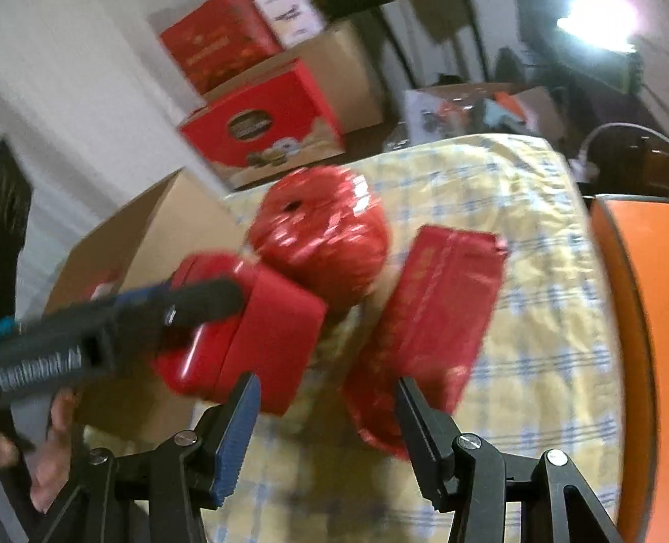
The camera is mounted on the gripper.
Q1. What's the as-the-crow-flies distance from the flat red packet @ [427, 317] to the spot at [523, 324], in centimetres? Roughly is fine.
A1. 7

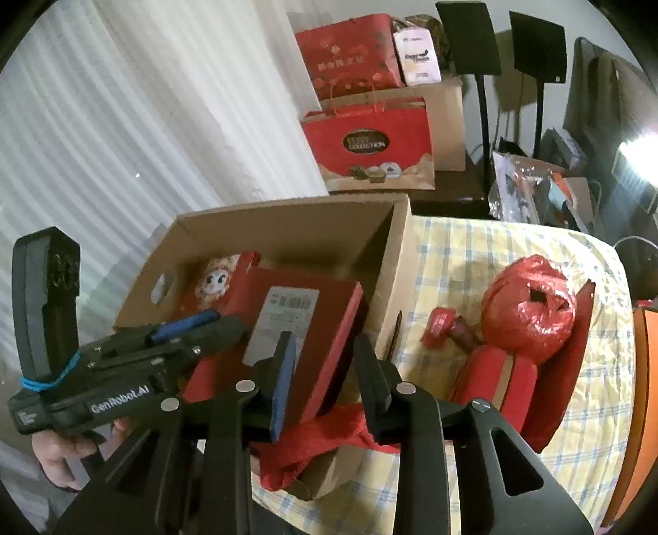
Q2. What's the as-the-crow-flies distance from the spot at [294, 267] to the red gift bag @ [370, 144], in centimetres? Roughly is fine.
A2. 39

